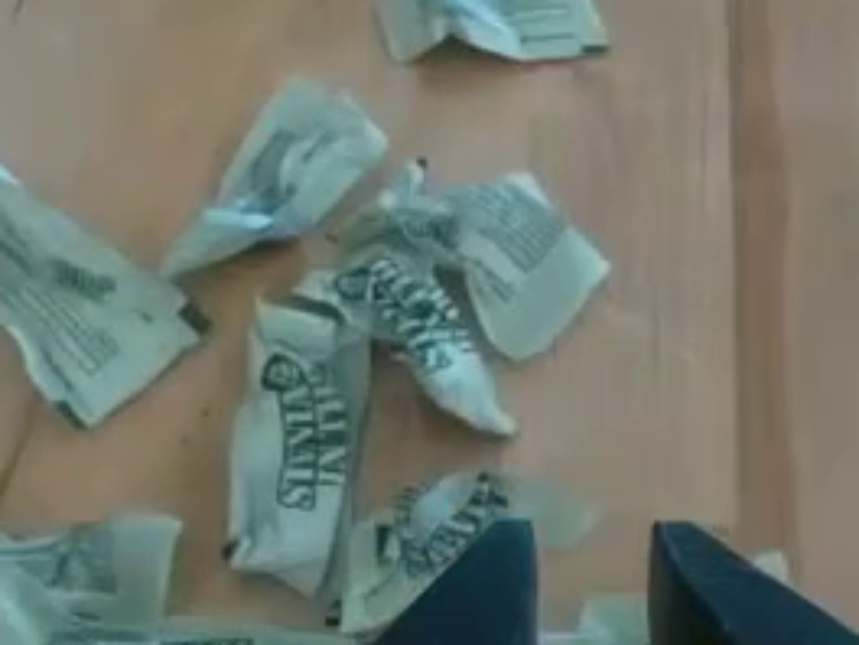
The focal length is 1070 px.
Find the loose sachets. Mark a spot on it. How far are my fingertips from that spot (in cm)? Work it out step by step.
Where the fingertips would meet: pixel (619, 580), depth ≈ 10.9 cm
Loose sachets: pixel (333, 376), depth ≈ 19.4 cm
Forward = object depth - fingertip depth = 19.4 - 10.9 = 8.5 cm
Right of the fingertips ≈ -4.4 cm
Down from the fingertips ≈ -2.3 cm
Distance = √(forward² + right² + down²) = √(8.5² + (-4.4)² + (-2.3)²) = 9.8 cm
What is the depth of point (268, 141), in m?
0.220
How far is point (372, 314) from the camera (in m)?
0.194
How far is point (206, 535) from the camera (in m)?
0.185
